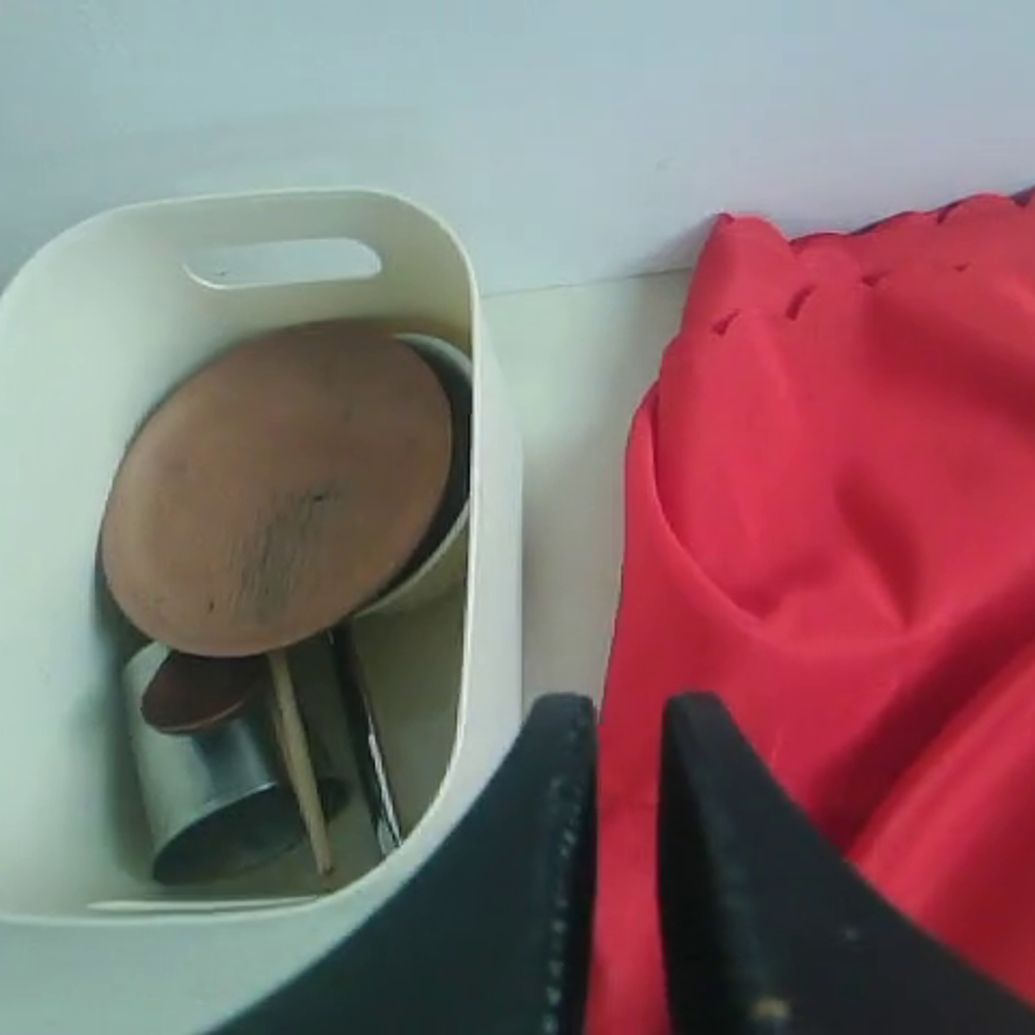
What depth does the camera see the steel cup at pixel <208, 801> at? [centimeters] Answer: ~37.4 centimeters
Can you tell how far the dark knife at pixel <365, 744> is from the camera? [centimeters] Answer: ~42.2 centimeters
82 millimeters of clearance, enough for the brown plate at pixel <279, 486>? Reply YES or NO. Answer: NO
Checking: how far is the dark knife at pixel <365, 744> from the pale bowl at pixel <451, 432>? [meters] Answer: ~0.128 meters
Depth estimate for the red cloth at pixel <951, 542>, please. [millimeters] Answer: ~418 millimeters
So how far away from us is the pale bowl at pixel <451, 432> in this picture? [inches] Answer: ~16.8 inches
